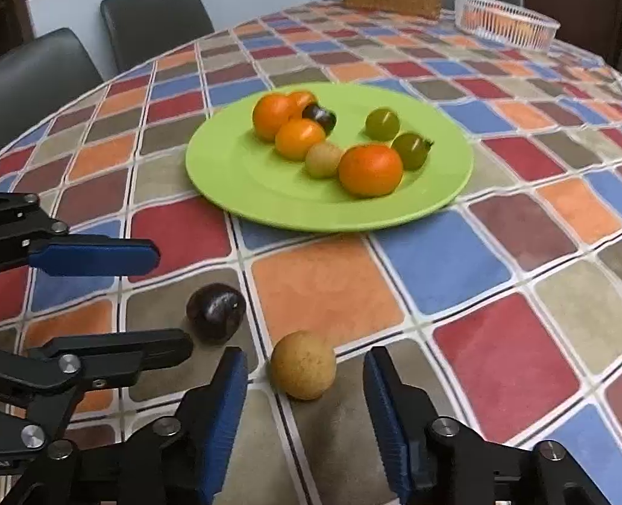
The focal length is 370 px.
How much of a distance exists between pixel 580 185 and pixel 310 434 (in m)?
0.299

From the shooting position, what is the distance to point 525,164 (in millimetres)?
281

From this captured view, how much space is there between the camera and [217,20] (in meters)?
1.217

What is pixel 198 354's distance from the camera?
0.170m

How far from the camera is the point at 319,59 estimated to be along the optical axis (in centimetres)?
47.2

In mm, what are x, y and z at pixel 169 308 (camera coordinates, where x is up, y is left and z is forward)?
(-30, 76, 189)

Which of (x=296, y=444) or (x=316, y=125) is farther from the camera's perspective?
(x=316, y=125)

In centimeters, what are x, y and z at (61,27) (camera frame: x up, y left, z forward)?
(62.2, 68.2, 70.8)

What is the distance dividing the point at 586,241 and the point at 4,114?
1014 millimetres

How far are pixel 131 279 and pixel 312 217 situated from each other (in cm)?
11.4

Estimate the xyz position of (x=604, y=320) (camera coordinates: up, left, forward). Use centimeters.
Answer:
(-4.1, -17.7, 17.0)

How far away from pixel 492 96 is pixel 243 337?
407 mm

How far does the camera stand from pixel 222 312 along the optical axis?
16.5 cm

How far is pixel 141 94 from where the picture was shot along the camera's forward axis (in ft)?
1.407

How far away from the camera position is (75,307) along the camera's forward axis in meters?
0.189

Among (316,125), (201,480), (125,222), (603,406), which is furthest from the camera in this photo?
(316,125)

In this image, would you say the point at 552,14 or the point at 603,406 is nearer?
the point at 603,406

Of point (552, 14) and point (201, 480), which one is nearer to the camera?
point (201, 480)

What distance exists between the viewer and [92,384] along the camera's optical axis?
3.87 inches

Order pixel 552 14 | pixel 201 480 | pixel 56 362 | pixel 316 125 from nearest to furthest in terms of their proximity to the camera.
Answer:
1. pixel 201 480
2. pixel 56 362
3. pixel 316 125
4. pixel 552 14

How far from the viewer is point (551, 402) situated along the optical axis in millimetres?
142

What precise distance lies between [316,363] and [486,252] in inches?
5.23

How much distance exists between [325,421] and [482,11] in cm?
82.2
